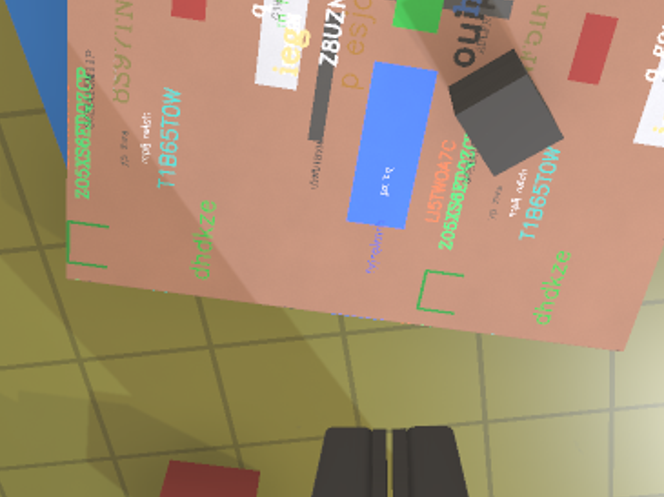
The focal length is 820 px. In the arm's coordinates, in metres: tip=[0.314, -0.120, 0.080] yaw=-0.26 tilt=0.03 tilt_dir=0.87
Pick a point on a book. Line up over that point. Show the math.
Book: pixel (341, 122)
Going straight down, the gripper lands at: (379, 97)
Error right in the picture ≈ -0.014 m
Error up in the picture ≈ -0.009 m
Picture right, in the arm's axes = (cos(yaw), sin(yaw)) = (cos(-0.26), sin(-0.26)) = (0.966, -0.257)
Picture up, in the arm's axes = (-sin(yaw), cos(yaw)) = (0.257, 0.966)
Move = error right × picture right + error up × picture up = -0.014 × (0.966, -0.257) + (-0.009) × (0.257, 0.966) = (-0.016, -0.005) m
New position = tip + move = (0.314, -0.120) + (-0.016, -0.005) = (0.298, -0.125) m
Length of the move = √((-0.016)² + (-0.005)²) = 0.017 m
Lined up already (within 0.02 m)? 0.017 < 0.02, so yes
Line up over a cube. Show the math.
Cube: pixel (504, 113)
Going straight down, the gripper lands at: (379, 97)
Error right in the picture ≈ 0.040 m
Error up in the picture ≈ 0.004 m
Picture right, in the arm's axes = (cos(yaw), sin(yaw)) = (cos(-0.26), sin(-0.26)) = (0.966, -0.257)
Picture up, in the arm's axes = (-sin(yaw), cos(yaw)) = (0.257, 0.966)
Move = error right × picture right + error up × picture up = 0.040 × (0.966, -0.257) + 0.004 × (0.257, 0.966) = (0.040, -0.006) m
New position = tip + move = (0.314, -0.120) + (0.040, -0.006) = (0.354, -0.126) m
Length of the move = √(0.040² + (-0.006)²) = 0.040 m
Lined up already (within 0.02 m)? 0.040 ≥ 0.02, so no
